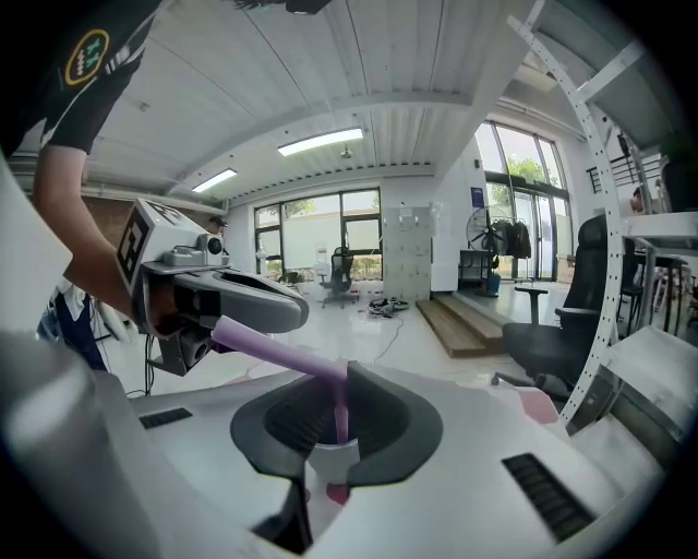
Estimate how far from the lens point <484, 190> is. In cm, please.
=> Around 277.2cm.
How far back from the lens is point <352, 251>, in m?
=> Maybe 3.752m.
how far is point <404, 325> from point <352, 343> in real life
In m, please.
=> roughly 0.781m
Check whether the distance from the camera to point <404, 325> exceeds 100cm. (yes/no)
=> yes
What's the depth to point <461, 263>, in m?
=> Estimated at 2.907m.
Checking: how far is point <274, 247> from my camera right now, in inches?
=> Point <274, 247> sits about 159.1in away.
